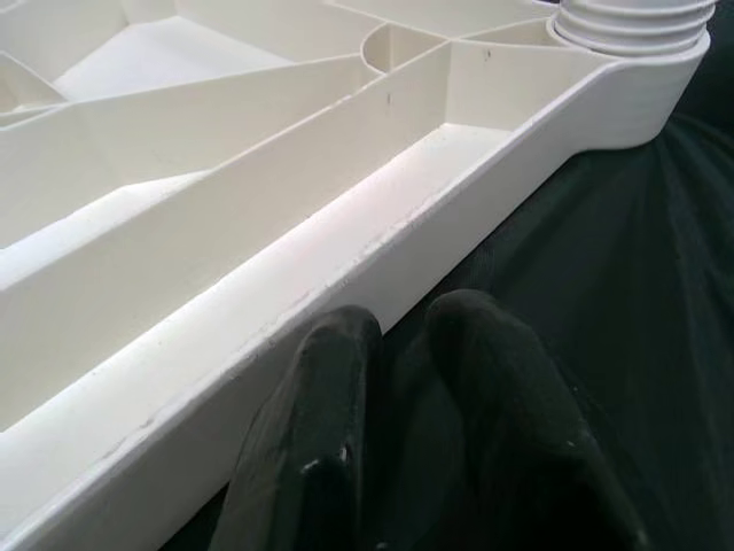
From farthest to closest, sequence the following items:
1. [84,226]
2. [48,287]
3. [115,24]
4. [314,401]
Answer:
[115,24] → [84,226] → [48,287] → [314,401]

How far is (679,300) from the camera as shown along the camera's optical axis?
0.132m

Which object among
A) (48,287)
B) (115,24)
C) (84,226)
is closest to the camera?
(48,287)

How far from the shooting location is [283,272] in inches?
5.80

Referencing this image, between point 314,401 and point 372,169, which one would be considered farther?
point 372,169

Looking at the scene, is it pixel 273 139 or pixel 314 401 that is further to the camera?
pixel 273 139

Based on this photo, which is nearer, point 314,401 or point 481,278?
point 314,401

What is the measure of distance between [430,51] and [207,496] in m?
0.164

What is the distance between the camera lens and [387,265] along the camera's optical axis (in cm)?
10.2

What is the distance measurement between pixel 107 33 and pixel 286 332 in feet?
0.878

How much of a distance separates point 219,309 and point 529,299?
0.092 meters

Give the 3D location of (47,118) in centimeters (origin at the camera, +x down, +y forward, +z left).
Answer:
(-4.9, 14.8, 10.3)

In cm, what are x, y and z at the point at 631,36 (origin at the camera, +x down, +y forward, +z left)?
(-8.0, 15.5, -8.9)

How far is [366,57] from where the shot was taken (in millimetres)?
190

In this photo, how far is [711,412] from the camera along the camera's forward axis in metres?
0.106

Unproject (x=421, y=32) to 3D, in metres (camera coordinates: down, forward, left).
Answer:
(-0.098, 0.190, -0.022)

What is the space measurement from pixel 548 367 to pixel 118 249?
10.7 centimetres

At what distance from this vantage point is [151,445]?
70 millimetres

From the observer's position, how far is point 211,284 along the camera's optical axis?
0.141 meters

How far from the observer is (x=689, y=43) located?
156 millimetres

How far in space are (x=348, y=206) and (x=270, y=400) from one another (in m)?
0.105

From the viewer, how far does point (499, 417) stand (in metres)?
0.063

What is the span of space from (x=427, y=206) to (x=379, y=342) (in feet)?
0.110
